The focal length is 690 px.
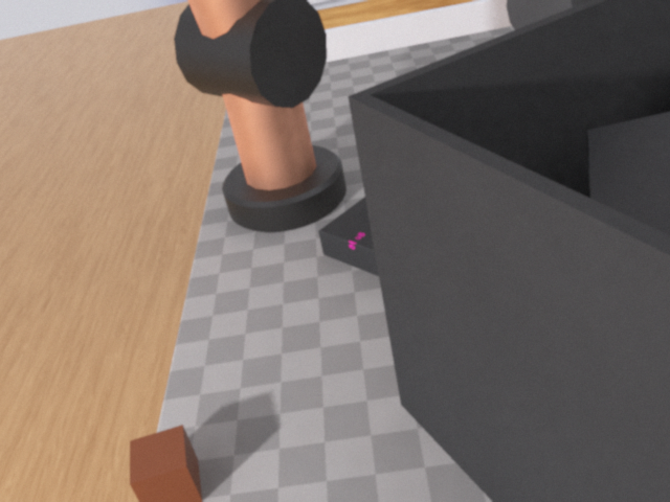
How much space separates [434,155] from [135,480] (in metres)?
0.262

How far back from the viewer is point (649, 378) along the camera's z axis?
0.229m

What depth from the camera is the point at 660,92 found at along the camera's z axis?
0.441 meters

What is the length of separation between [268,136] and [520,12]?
258 mm

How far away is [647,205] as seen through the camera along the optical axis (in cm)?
34.2

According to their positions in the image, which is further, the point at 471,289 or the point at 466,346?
the point at 466,346

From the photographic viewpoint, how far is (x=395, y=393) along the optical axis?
0.470m

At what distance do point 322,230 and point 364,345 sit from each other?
0.130 metres

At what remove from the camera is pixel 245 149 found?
0.647m

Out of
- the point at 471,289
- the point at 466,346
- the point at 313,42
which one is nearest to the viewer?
the point at 471,289

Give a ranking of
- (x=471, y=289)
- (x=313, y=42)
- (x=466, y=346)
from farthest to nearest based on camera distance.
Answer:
(x=313, y=42) > (x=466, y=346) > (x=471, y=289)

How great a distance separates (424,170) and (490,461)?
0.168 meters

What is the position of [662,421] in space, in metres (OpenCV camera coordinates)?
(0.109, 0.057, 0.233)

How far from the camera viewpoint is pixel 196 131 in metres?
2.753

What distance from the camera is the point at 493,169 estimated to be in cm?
25.7

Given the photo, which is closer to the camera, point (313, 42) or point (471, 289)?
point (471, 289)

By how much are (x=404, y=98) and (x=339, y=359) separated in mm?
226

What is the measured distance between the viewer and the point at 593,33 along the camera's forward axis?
15.38 inches

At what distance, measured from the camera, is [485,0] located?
127.9cm

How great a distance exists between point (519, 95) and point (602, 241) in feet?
0.599

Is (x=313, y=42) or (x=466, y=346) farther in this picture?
(x=313, y=42)

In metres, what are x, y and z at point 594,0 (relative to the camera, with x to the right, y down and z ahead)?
(0.144, -0.139, 0.388)

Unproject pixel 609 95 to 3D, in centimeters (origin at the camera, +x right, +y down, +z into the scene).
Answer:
(16.5, -9.3, 41.9)
